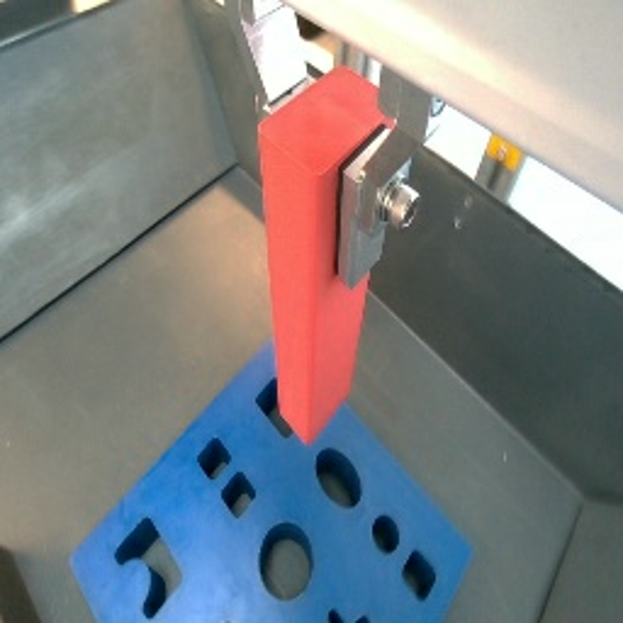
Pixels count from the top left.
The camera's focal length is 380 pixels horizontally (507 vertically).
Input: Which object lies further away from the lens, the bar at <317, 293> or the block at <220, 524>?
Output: It would be the block.
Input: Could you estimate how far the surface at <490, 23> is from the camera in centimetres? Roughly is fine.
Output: Somewhere near 6 centimeters.
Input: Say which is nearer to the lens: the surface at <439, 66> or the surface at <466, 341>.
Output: The surface at <439, 66>.
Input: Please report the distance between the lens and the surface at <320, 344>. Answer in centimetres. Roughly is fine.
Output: It's roughly 16 centimeters from the lens.
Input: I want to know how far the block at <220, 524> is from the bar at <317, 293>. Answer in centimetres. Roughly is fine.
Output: The distance is about 23 centimeters.
